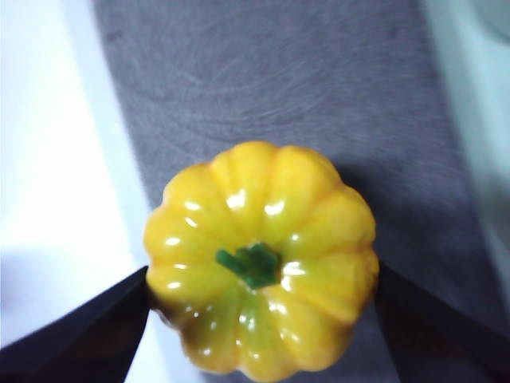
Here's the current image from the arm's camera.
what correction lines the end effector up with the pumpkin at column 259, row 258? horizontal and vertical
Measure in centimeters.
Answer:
left: 0.2, up: 2.3
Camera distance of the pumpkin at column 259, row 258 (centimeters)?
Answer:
9.1
